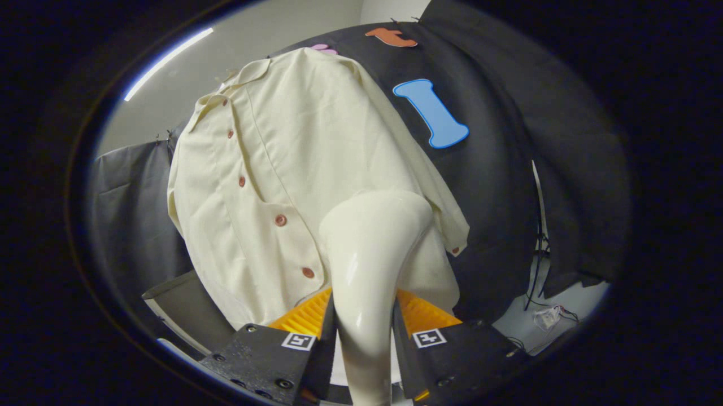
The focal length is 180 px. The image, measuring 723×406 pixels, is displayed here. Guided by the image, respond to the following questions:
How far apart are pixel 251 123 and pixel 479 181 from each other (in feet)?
1.911

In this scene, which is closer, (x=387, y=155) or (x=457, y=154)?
(x=387, y=155)

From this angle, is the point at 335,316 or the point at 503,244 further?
the point at 503,244

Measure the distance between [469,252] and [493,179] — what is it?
27.7 centimetres

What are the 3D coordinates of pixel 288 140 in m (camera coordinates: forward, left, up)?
(0.197, 0.094, 0.098)

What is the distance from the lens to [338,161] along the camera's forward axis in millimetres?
189

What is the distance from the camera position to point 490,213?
0.485 metres

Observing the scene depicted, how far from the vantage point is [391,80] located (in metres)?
0.473

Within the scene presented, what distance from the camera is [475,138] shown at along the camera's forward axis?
1.524 feet

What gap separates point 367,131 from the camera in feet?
0.597

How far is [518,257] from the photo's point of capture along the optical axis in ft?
1.553

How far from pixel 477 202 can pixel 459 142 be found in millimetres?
218

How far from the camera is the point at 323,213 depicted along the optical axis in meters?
0.184

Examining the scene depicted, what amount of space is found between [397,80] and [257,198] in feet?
2.006

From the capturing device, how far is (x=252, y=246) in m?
0.182

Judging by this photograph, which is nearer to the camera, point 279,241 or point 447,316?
point 447,316

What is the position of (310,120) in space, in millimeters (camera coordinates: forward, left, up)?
(198, 70, 129)

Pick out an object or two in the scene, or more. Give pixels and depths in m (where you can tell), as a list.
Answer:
- thin stand (536, 254)
- glossy white garment steamer (370, 248)
- cream button-up shirt (282, 163): 0.195 m
- black cloth wall (497, 169): 0.464 m
